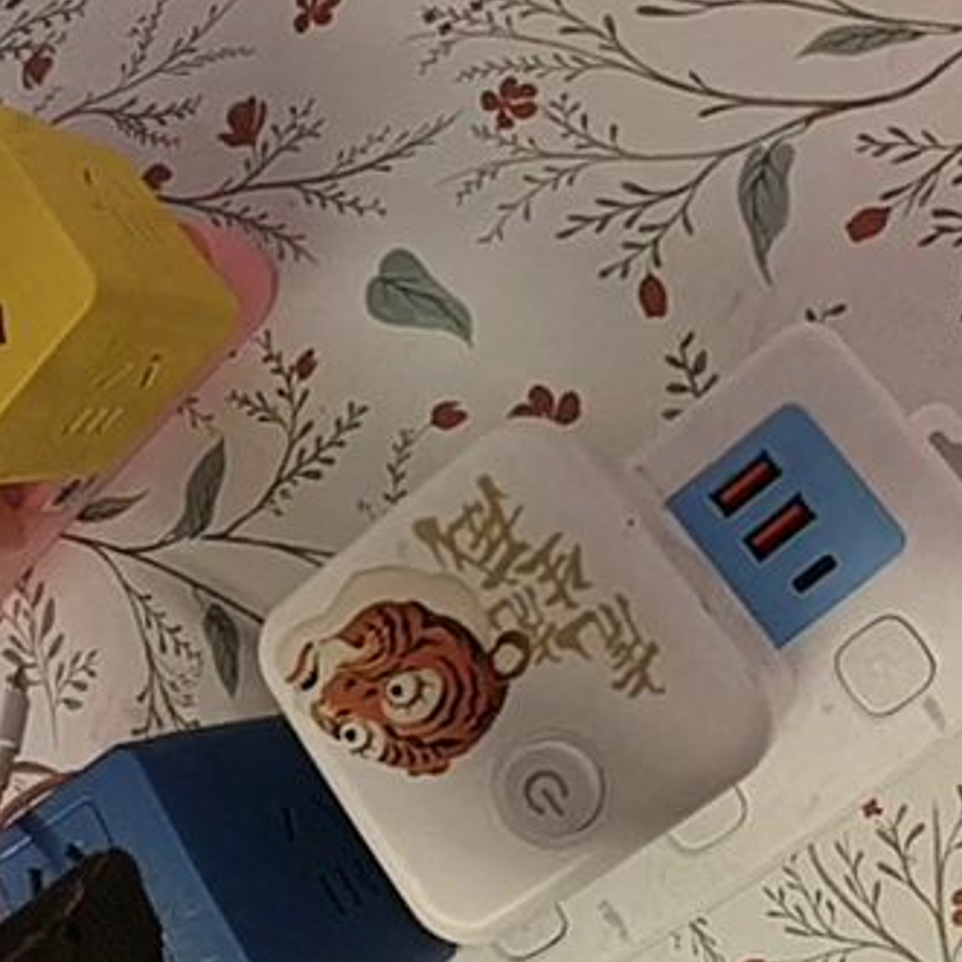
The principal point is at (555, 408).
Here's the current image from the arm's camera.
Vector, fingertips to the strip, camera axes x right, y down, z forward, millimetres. (63, -20, 69)
